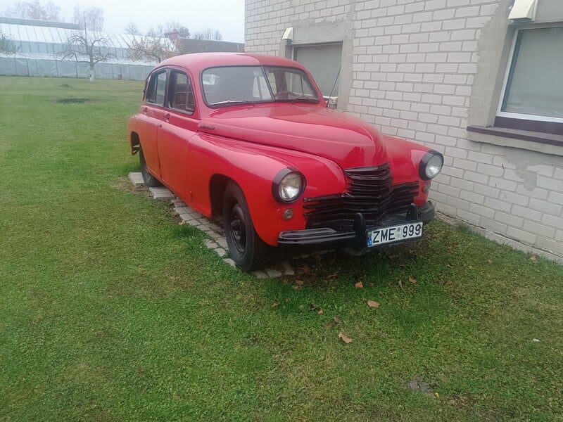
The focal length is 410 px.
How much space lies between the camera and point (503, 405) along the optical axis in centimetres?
233

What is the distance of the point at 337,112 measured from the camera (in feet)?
13.9

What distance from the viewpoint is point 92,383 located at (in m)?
2.40

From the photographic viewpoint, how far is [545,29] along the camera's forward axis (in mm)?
3986

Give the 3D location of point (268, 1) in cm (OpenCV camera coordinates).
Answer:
(-25, -409, 793)

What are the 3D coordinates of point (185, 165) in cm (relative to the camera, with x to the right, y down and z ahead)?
(-100, -47, 423)

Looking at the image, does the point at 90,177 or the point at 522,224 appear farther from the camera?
the point at 90,177

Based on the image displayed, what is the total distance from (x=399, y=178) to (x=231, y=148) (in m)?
1.50

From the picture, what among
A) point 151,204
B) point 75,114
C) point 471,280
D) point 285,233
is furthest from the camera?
point 75,114

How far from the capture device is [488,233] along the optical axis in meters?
4.60

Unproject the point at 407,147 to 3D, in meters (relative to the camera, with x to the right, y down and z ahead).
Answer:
(1.21, -0.61, 3.88)

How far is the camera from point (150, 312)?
3.08 m

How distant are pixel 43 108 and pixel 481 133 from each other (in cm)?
1508

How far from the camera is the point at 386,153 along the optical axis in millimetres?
3418

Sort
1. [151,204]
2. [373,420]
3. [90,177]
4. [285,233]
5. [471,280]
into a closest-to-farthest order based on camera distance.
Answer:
1. [373,420]
2. [285,233]
3. [471,280]
4. [151,204]
5. [90,177]

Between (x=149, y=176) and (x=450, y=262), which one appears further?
(x=149, y=176)

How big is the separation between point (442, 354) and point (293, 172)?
1607mm

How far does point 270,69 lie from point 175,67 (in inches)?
45.5

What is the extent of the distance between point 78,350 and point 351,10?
572cm

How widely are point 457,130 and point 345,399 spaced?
360cm

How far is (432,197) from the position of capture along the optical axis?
5242 mm

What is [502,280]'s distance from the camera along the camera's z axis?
3.70 meters

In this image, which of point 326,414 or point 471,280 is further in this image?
point 471,280
